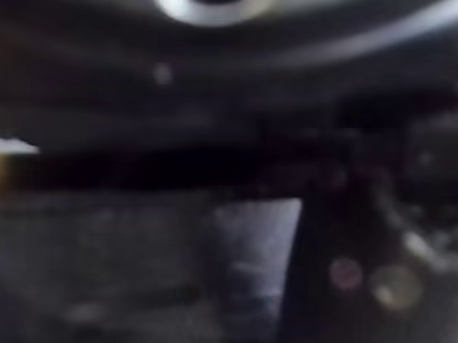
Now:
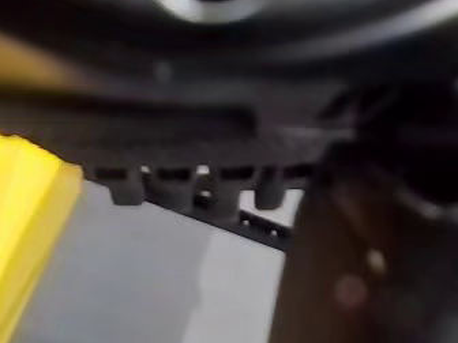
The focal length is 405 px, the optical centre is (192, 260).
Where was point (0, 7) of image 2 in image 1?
on the gripper
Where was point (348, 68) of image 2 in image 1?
on the gripper
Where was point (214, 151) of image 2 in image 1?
on the gripper
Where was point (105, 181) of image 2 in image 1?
moved
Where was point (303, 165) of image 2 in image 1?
on the gripper
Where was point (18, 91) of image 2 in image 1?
on the gripper
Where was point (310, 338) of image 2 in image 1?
on the gripper
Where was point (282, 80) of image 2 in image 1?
on the gripper
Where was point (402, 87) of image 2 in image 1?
on the gripper
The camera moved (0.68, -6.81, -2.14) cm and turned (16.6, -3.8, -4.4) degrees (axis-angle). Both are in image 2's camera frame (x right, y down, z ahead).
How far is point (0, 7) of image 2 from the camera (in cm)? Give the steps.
In image 1: it moves with the camera, so can't triangulate
Depth ≈ 4.3 cm
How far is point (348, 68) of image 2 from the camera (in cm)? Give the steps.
In image 1: it moves with the camera, so can't triangulate
Depth ≈ 4.7 cm
